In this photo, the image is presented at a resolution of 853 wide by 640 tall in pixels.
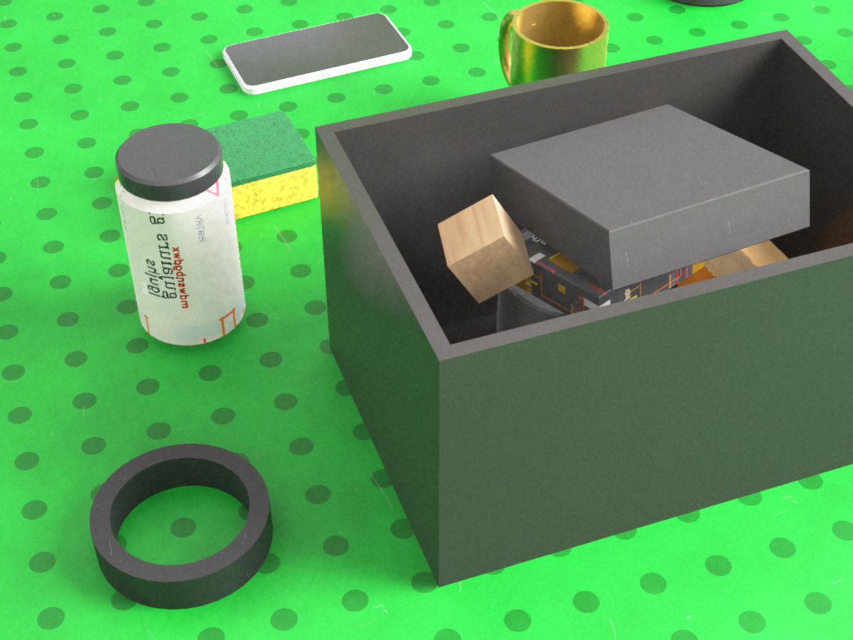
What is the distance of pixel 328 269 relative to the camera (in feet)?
2.785

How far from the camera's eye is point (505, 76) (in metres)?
1.081

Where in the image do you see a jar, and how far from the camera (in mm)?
(180, 233), 837 mm

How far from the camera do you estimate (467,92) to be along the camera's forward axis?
3.675 feet

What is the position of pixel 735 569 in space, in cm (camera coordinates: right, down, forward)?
(16.9, 13.6, 77.3)

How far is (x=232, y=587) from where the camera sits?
75.9 centimetres

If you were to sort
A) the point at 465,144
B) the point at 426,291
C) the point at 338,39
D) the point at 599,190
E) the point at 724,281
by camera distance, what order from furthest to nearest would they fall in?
the point at 338,39, the point at 426,291, the point at 465,144, the point at 599,190, the point at 724,281

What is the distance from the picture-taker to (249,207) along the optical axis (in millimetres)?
997

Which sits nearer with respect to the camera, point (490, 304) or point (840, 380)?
point (840, 380)

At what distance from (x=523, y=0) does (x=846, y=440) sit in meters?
0.562

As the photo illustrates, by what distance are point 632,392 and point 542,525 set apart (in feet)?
0.319

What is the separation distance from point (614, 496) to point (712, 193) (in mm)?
172

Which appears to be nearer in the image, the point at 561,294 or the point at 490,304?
the point at 561,294

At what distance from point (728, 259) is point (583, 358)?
19.2cm

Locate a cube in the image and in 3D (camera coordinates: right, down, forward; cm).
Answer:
[485, 249], at (3.1, -3.7, 74.4)

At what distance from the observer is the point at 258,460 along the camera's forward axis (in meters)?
0.833

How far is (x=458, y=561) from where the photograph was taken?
75.5 cm

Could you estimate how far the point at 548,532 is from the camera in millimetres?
767

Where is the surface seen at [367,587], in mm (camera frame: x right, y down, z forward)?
(-32, 145, 765)
